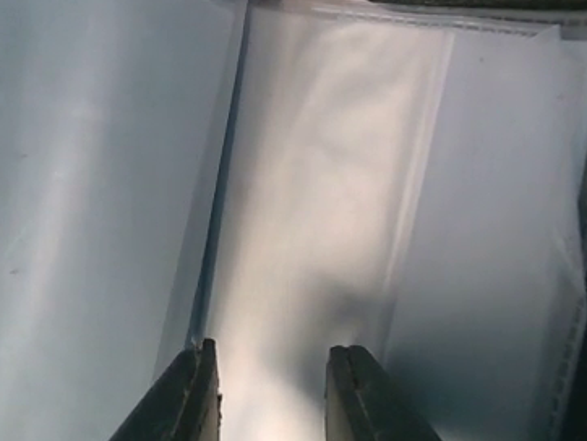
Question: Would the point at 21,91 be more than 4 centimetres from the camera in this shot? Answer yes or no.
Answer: Yes

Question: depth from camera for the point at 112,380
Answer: 10.9 centimetres

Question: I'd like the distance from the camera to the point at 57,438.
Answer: 10.9 centimetres

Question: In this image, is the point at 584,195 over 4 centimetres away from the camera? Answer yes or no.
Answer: Yes

